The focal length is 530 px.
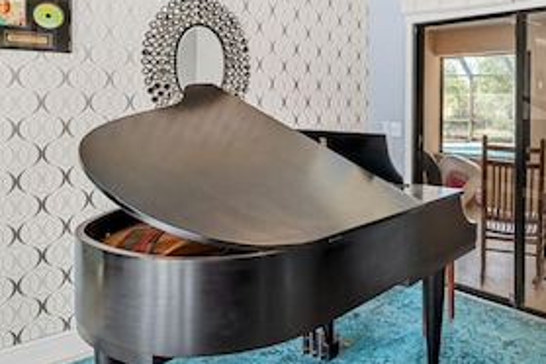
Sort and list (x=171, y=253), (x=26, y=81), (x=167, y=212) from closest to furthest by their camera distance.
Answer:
(x=167, y=212), (x=171, y=253), (x=26, y=81)

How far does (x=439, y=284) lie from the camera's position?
8.11 feet

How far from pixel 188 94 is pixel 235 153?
0.36 metres

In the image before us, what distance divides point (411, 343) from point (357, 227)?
158cm

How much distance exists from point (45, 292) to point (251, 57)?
1771mm

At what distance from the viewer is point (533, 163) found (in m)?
3.23

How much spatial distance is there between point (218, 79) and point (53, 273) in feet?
4.58

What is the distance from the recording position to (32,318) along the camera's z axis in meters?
3.28

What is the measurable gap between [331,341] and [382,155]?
1.01 metres

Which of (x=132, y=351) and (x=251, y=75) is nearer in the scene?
(x=132, y=351)

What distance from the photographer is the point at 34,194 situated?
10.4ft

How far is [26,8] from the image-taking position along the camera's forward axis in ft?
9.76

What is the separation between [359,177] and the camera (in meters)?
2.05

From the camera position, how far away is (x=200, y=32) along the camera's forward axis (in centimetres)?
349

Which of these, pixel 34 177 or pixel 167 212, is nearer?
pixel 167 212

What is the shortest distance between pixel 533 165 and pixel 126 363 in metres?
2.60

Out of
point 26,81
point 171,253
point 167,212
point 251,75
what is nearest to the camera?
point 167,212

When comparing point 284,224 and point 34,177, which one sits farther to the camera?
point 34,177

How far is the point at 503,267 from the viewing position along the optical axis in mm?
3630

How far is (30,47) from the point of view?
3.03 meters

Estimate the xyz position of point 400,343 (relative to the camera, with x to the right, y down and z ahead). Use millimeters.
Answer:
(742, 903, 3075)

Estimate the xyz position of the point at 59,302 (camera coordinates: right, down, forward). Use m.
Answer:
(-1.07, 0.60, 3.35)

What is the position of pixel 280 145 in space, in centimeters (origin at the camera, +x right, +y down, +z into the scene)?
(4, -15, 208)
